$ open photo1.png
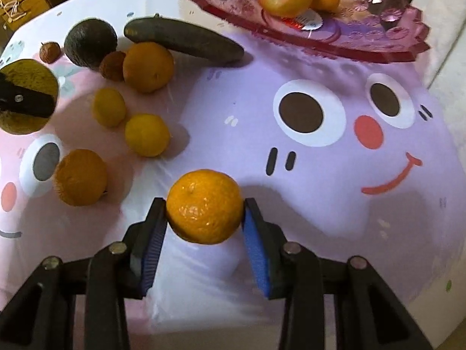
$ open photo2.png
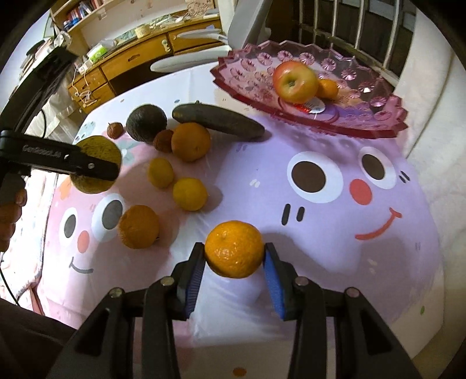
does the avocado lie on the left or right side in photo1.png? left
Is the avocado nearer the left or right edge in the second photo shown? left
